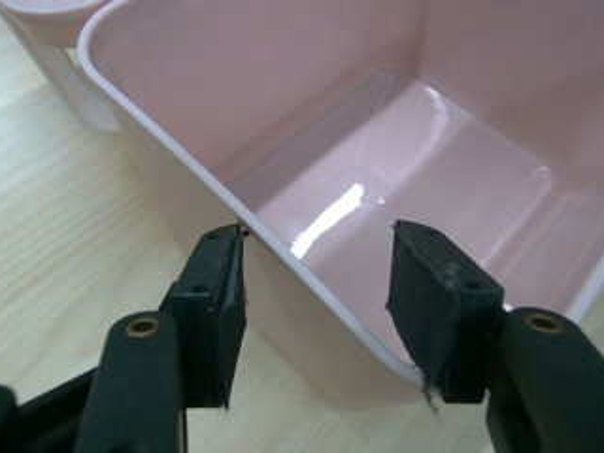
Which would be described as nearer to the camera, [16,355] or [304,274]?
[304,274]

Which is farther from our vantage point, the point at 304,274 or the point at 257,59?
the point at 257,59

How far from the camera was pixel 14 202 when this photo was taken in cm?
23.5

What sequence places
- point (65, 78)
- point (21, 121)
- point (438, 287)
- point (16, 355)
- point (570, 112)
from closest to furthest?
point (438, 287)
point (65, 78)
point (16, 355)
point (570, 112)
point (21, 121)

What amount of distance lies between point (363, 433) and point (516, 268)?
12.4 cm

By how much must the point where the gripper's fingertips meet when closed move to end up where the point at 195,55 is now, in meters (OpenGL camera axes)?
(-0.048, 0.076, -0.049)

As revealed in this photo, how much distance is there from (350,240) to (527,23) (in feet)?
0.502

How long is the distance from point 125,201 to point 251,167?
7.9 cm

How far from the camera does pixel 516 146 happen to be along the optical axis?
276mm

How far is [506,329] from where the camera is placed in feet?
0.219

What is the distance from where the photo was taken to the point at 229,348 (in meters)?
0.077

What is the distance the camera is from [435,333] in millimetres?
77

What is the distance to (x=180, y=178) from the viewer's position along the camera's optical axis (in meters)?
0.110

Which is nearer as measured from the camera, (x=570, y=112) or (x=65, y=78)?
(x=65, y=78)

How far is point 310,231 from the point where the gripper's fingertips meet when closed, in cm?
12.5

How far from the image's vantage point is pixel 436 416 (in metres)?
0.198

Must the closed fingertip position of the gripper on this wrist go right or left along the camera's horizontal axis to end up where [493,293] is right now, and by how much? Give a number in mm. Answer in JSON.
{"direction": "right", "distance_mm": 27}

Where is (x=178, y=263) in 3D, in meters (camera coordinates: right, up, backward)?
(-0.069, -0.021, -0.225)

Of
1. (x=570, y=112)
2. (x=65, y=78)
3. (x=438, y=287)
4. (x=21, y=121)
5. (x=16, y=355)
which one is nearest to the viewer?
(x=438, y=287)

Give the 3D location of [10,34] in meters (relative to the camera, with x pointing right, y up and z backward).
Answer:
(-0.223, 0.146, -0.302)

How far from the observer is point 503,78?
0.830 ft

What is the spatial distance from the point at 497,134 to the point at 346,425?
8.26 inches

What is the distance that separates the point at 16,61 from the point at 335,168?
24.7 cm

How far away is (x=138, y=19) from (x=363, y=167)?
0.164 metres

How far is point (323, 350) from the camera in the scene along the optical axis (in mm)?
111

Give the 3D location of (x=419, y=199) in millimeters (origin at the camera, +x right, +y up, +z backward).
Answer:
(72, 17, -253)

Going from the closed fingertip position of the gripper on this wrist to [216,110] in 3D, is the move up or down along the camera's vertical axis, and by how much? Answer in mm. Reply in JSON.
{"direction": "up", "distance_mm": 63}
